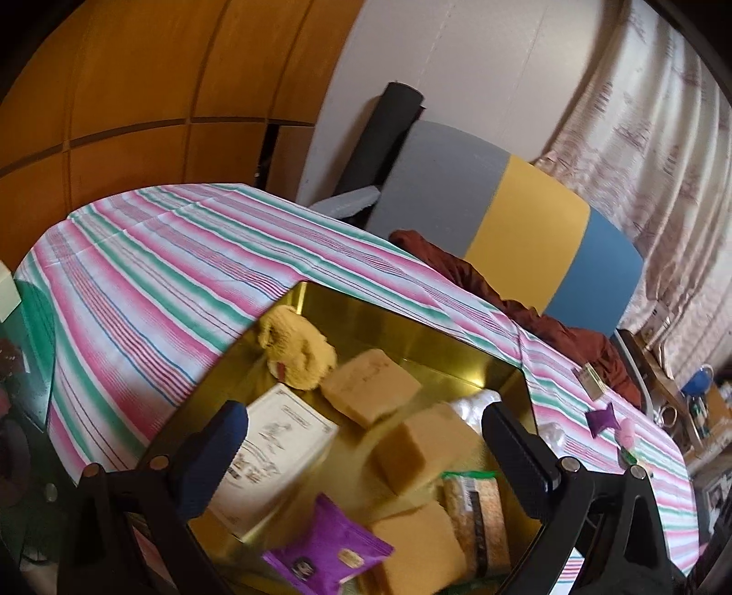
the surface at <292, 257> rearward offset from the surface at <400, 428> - 22.6 centimeters
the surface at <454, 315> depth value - 41.9 centimeters
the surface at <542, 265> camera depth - 85.7 centimeters
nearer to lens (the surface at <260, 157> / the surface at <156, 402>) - The surface at <156, 402>
